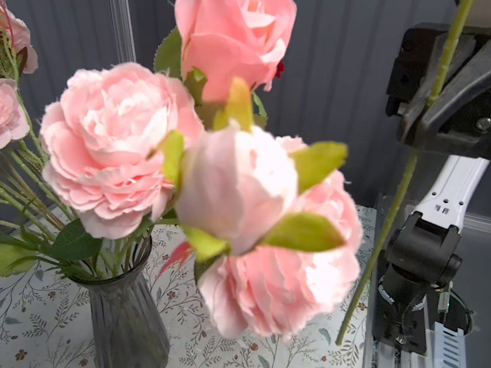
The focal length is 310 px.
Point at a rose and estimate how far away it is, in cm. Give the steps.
Location: (119, 109)
Edge pixels: (78, 212), (148, 70)
Span in the image = √((148 − 78)² + (212 − 70)²) = 158 px
Real span ≈ 6.3 cm
Distance from the camera = focal length × real span ÷ span in the image = 310 × 6.3 ÷ 158 = 12.4 cm
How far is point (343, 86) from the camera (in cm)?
68.9
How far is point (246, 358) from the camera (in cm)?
46.1
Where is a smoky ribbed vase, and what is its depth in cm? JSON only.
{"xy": [131, 343], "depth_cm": 37.5}
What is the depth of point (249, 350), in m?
0.469
